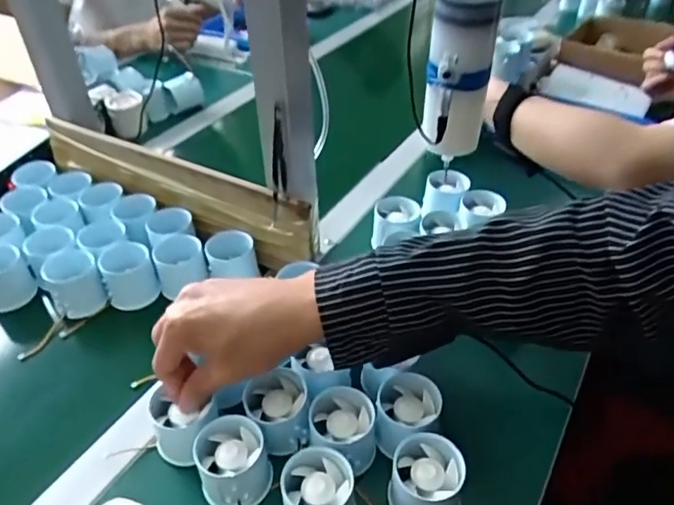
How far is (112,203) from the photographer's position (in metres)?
0.683

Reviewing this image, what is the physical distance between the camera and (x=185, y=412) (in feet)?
1.469

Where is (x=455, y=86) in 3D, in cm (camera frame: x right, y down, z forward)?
(10.1, -14.2, 47.4)

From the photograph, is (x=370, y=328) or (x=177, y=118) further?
(x=177, y=118)

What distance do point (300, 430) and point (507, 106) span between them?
449mm

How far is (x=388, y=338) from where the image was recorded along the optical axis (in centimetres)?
40.7

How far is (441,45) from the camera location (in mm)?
467

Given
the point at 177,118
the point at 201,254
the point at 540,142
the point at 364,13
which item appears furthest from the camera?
the point at 364,13

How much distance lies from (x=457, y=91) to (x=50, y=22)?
1.572ft

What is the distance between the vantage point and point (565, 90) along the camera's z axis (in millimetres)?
969

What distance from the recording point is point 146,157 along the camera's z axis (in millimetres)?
659

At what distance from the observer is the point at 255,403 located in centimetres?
46.3

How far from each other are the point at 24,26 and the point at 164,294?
1.180 ft

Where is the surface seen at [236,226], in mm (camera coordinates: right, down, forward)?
(-113, -29, 625)

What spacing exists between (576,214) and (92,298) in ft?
1.588

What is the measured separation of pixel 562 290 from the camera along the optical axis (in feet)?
1.283

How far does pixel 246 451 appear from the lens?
0.423 meters

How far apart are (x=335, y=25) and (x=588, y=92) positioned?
0.873 meters

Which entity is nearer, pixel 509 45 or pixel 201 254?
pixel 201 254

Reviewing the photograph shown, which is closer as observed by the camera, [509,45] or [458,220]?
[458,220]

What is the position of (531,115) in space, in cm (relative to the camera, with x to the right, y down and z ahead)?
(22.4, -15.7, 63.7)

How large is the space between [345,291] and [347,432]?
12.0 centimetres

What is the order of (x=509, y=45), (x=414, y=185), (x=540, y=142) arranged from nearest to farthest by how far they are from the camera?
1. (x=540, y=142)
2. (x=414, y=185)
3. (x=509, y=45)
